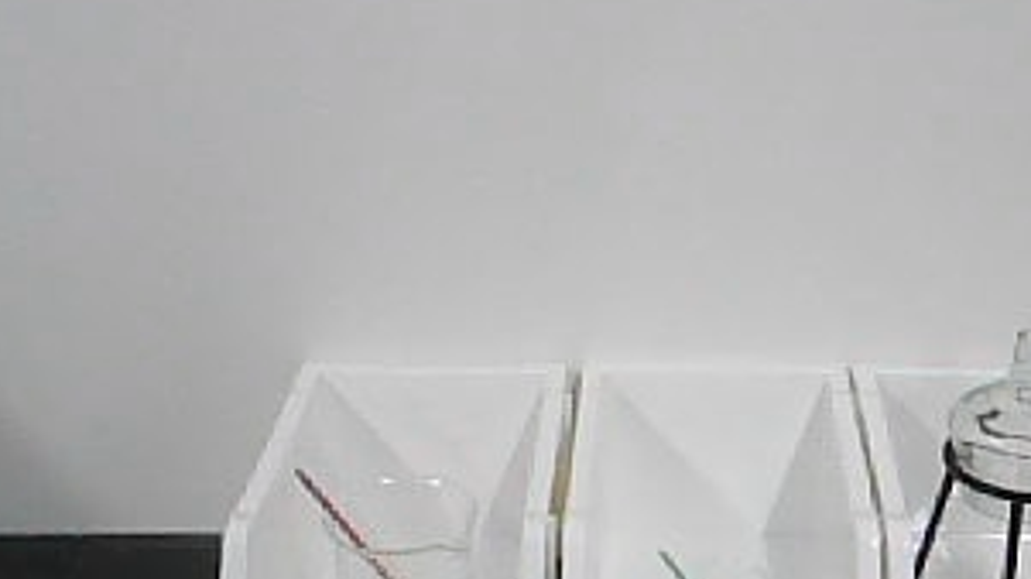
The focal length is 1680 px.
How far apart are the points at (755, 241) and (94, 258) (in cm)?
37.5
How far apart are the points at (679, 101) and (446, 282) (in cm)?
17.0
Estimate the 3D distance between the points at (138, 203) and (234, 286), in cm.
6.8
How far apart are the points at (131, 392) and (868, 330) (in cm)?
43.2
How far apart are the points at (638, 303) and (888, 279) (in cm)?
14.4
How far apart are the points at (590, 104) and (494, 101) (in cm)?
5.2
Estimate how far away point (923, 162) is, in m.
0.93
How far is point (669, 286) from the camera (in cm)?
96.4
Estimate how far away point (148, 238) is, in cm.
94.4
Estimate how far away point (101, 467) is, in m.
1.01
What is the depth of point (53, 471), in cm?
101.2
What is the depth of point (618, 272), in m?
0.96
